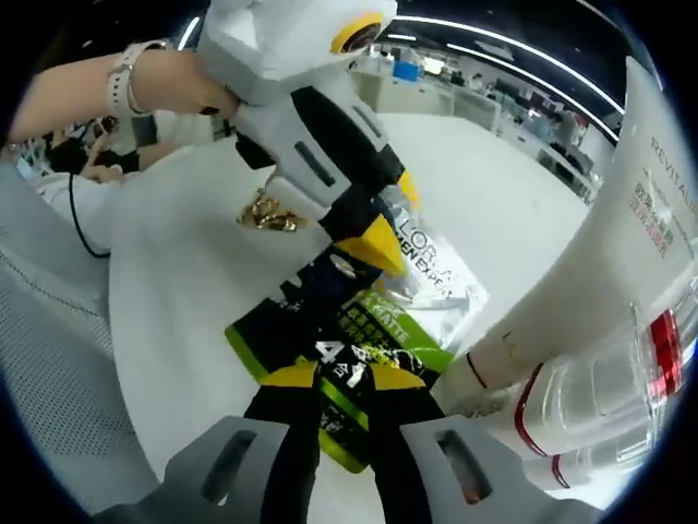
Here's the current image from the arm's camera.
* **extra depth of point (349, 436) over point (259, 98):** 26 mm
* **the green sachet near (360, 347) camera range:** 132 mm
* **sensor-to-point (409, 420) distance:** 55 mm
